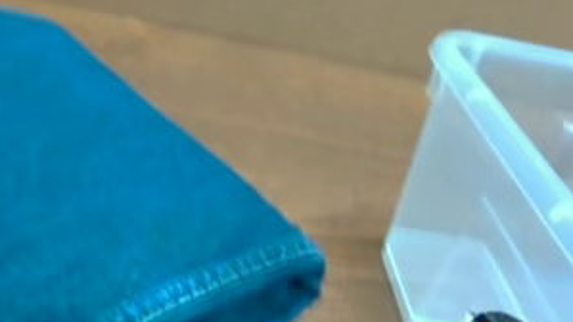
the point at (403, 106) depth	589 millimetres.
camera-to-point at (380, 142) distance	521 millimetres.
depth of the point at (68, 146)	304 millimetres.
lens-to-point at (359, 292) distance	369 millimetres.
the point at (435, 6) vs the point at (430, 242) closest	The point at (430, 242).
